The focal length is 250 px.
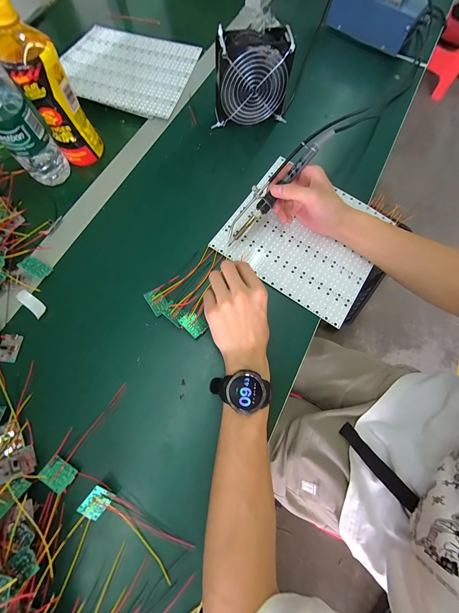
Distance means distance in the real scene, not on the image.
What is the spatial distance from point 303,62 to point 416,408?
696mm

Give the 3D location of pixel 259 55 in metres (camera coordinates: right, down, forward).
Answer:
(0.046, -0.379, 0.382)

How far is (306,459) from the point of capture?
434 millimetres

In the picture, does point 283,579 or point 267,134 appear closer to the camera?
point 267,134

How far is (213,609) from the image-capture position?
0.773 feet

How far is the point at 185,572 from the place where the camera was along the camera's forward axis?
0.935ft

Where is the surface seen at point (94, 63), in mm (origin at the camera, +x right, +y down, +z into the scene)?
(-278, -500, 521)

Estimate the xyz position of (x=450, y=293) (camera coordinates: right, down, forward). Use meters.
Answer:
(0.329, -0.020, 0.375)

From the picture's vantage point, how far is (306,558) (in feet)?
2.94

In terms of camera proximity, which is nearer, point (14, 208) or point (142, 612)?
point (142, 612)

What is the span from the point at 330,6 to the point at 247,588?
98.4 centimetres

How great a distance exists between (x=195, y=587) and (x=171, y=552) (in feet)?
0.14

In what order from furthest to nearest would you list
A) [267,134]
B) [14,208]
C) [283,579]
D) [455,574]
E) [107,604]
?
1. [283,579]
2. [267,134]
3. [14,208]
4. [107,604]
5. [455,574]

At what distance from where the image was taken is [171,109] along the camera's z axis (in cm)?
48.6

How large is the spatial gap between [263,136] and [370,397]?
0.53 meters

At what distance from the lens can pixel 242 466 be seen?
27.2 cm

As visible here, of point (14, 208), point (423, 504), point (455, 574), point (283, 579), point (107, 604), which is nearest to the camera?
point (455, 574)

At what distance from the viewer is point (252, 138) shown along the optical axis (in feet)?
1.57

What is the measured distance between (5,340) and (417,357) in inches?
53.97

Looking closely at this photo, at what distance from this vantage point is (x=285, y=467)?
1.484 ft

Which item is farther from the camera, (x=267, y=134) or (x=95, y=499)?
(x=267, y=134)

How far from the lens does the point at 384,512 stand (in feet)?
1.26

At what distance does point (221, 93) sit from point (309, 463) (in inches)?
25.41
